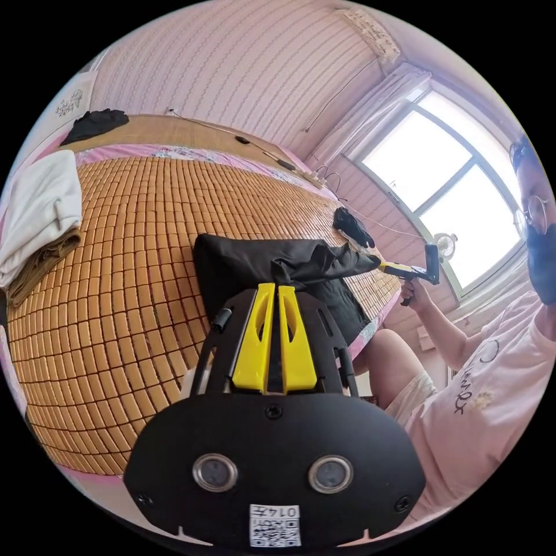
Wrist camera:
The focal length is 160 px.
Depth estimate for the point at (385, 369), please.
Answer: About 55.2cm
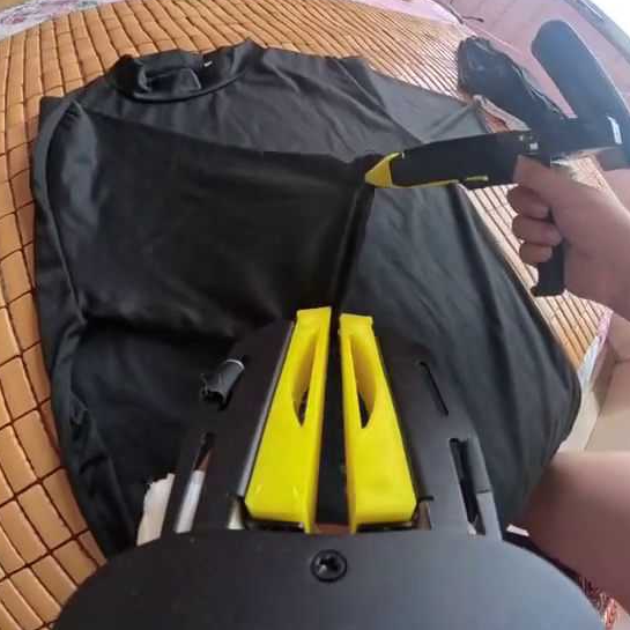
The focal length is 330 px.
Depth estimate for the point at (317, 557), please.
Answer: About 4.8cm
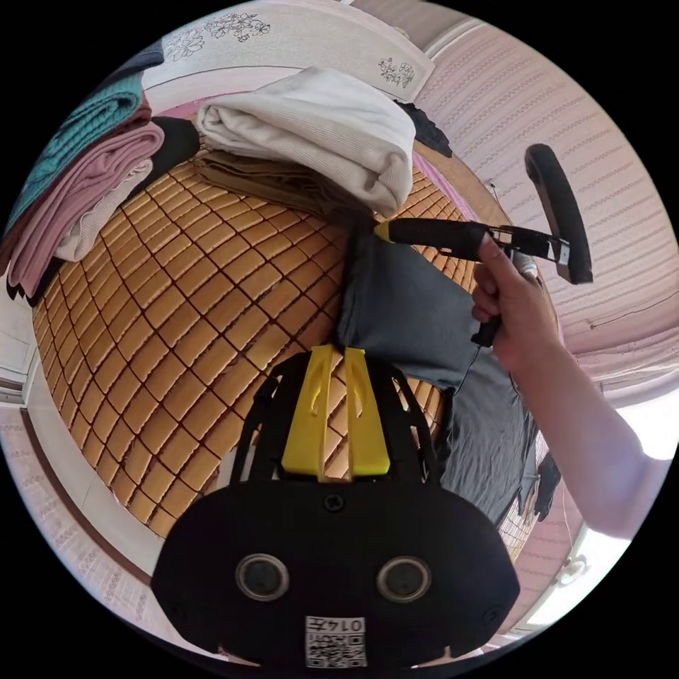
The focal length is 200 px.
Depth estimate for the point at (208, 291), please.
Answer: About 18.8cm
